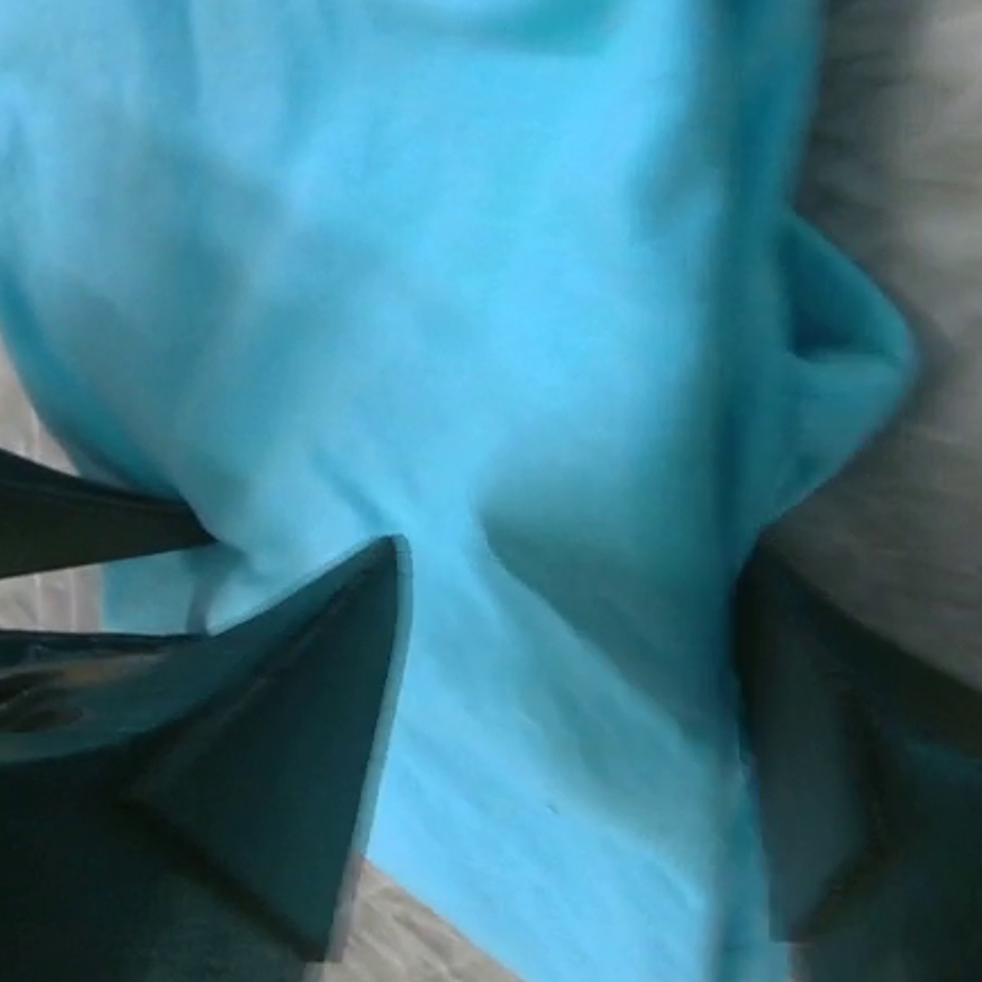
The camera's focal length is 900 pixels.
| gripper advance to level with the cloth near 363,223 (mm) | 43 |
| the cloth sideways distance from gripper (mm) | 34 to the left |
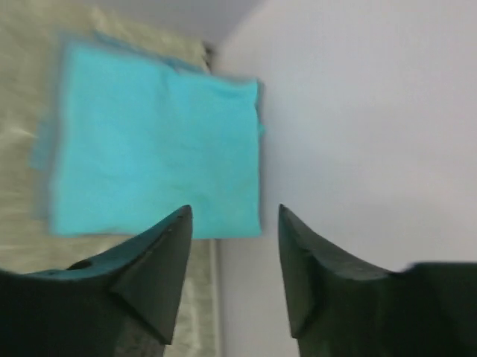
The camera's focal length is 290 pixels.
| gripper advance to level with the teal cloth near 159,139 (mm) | 171 |
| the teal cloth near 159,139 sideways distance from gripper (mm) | 95 to the left |
